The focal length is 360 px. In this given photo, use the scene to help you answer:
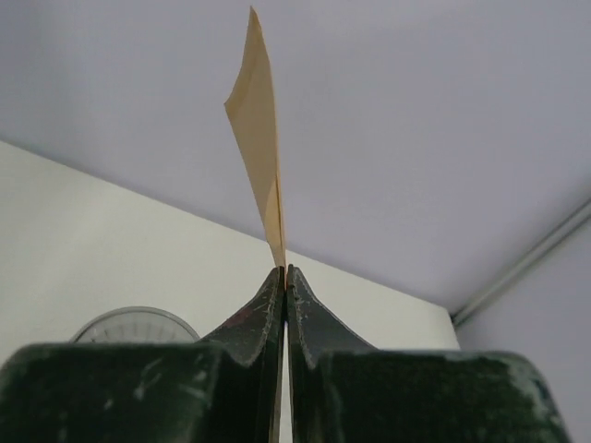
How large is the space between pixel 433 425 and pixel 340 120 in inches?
24.06

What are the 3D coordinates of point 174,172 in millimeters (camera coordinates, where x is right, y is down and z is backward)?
(-228, -99, -683)

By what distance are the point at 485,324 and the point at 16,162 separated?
0.992 metres

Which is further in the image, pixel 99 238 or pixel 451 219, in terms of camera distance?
pixel 451 219

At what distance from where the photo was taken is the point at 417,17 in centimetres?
50.8

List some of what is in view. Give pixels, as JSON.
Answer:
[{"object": "flat tan paper filter", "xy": [259, 129]}]

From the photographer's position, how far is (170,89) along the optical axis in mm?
590

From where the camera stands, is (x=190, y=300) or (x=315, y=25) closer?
(x=315, y=25)

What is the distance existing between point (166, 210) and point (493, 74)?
612 mm

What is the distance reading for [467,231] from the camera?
0.730 meters

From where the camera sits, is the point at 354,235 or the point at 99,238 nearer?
the point at 99,238

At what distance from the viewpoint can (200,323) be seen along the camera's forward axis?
55.8cm

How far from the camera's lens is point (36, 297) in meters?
0.480

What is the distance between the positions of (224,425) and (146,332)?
312 mm

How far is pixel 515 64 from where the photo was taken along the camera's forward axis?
535 millimetres

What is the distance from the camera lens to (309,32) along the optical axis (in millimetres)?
528

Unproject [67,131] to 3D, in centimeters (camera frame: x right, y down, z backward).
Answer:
(-40.9, -16.7, -64.4)

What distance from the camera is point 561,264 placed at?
26.88 inches
